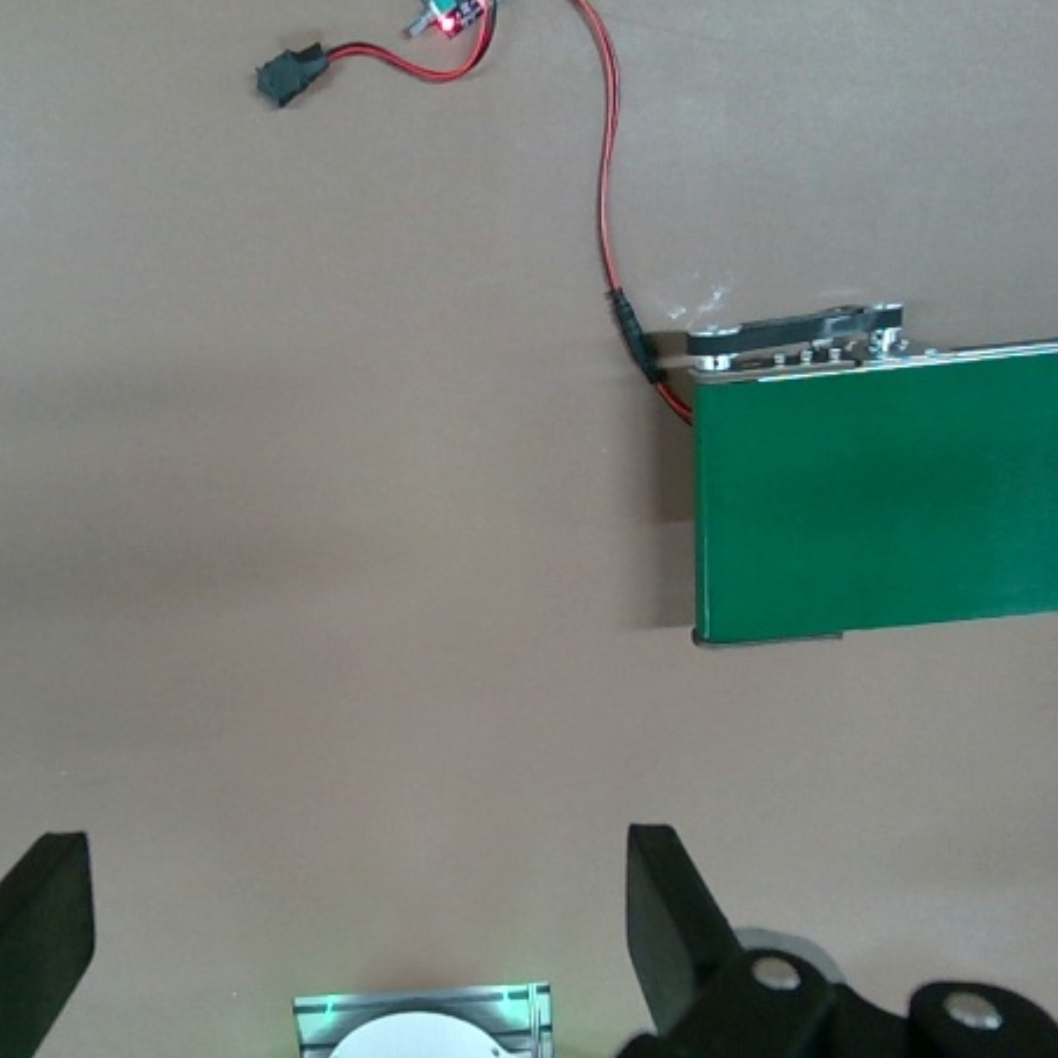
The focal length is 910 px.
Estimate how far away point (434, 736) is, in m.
0.613
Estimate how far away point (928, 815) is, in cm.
63.2
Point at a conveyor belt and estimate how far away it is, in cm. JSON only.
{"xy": [930, 499], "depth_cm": 48.6}
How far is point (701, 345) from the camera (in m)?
0.465
